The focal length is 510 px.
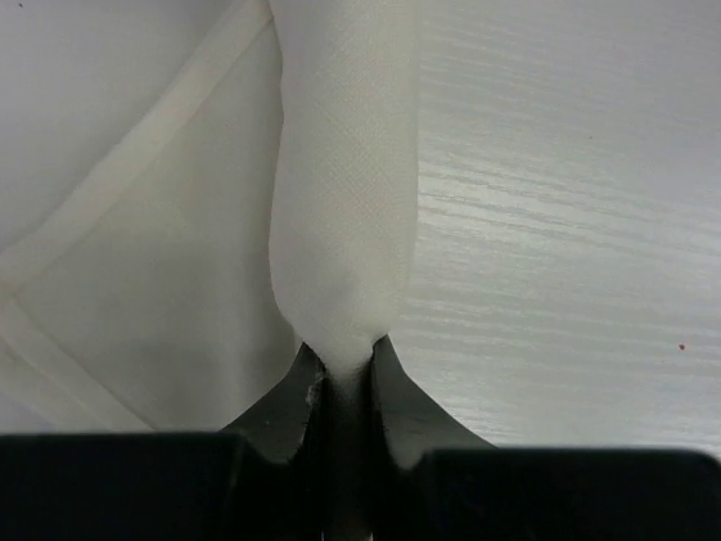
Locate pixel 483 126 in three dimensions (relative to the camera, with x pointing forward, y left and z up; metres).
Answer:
(0.162, -0.039, 0.046)

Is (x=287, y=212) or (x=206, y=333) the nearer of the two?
(x=287, y=212)

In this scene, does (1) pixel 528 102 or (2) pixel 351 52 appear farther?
(1) pixel 528 102

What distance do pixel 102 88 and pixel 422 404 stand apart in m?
0.128

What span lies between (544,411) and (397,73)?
117 mm

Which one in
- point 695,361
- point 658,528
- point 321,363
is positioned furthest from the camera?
point 695,361

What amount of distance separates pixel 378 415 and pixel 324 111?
3.08 inches

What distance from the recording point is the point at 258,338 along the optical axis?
15.4cm

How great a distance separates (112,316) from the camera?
0.487 feet

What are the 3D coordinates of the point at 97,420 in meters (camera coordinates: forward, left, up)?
(0.149, 0.080, -0.045)

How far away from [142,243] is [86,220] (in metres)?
0.017

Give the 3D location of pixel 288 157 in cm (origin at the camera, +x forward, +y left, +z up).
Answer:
(13.3, 1.9, 3.0)

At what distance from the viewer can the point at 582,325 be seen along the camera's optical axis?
0.554 ft

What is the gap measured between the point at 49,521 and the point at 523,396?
0.516 feet

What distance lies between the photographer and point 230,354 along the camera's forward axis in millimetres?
153

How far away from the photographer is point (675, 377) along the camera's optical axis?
0.174m

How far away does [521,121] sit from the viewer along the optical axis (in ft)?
0.537

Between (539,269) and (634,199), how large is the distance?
0.134 feet

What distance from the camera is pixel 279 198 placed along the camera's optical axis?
5.25 inches

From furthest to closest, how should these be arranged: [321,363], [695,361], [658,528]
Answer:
[695,361] > [321,363] > [658,528]

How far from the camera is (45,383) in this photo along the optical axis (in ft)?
0.480

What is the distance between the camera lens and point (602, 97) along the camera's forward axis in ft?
0.549
